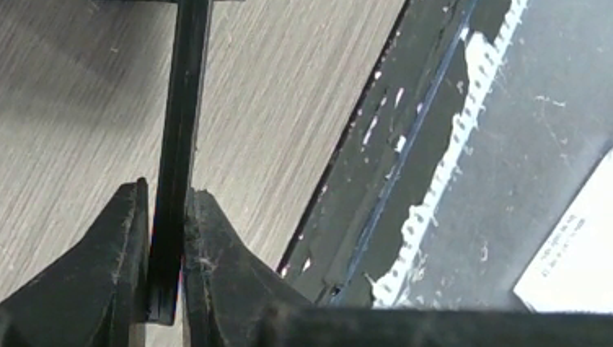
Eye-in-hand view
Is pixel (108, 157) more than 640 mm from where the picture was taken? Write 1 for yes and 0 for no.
0
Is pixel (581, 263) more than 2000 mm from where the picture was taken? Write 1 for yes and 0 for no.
0
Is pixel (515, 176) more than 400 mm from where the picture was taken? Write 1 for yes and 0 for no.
1
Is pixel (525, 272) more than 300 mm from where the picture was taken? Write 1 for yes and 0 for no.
1
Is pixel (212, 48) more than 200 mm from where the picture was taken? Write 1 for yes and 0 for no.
1
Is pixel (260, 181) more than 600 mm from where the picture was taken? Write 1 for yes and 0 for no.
0
